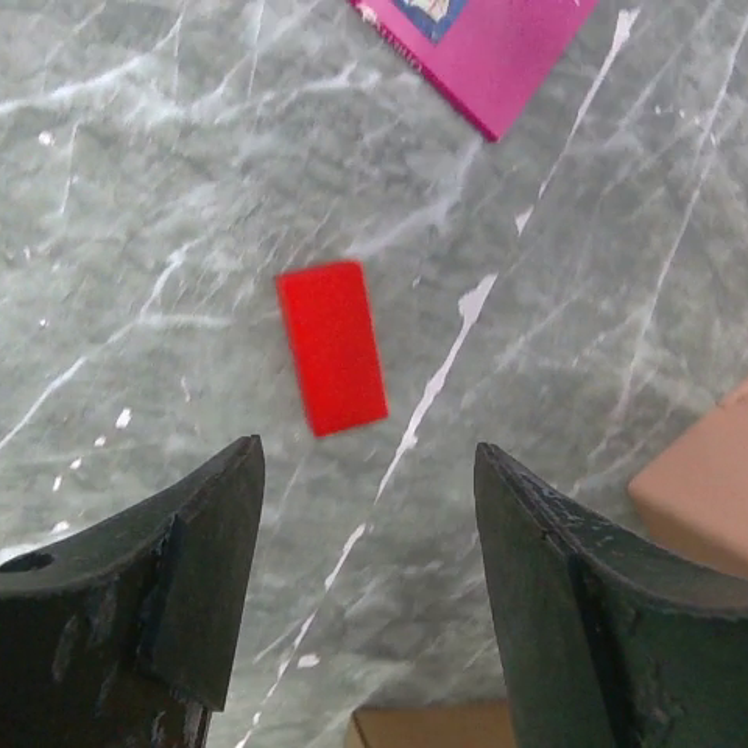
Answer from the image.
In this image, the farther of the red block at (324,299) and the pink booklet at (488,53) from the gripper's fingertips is the pink booklet.
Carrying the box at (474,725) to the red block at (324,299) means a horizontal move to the left in the frame.
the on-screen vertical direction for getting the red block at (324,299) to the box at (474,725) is down
